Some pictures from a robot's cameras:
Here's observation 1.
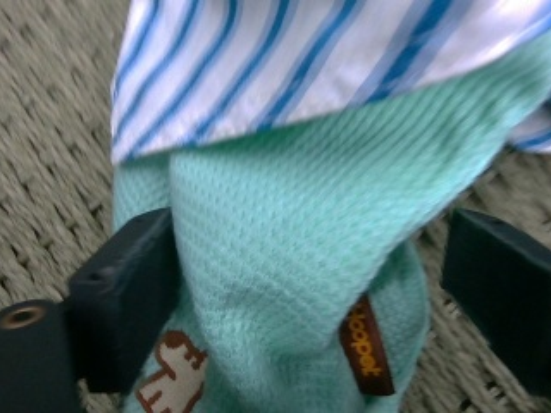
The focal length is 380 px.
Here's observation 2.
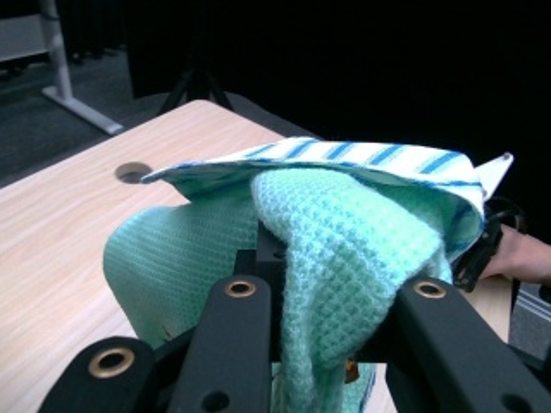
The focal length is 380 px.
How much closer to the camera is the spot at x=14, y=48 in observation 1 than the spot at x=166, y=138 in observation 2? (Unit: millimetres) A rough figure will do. 455
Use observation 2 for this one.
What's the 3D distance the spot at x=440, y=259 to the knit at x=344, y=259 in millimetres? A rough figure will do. 26
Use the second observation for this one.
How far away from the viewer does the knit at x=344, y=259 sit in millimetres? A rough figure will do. 77
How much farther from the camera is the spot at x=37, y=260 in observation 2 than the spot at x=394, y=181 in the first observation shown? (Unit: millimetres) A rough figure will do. 316
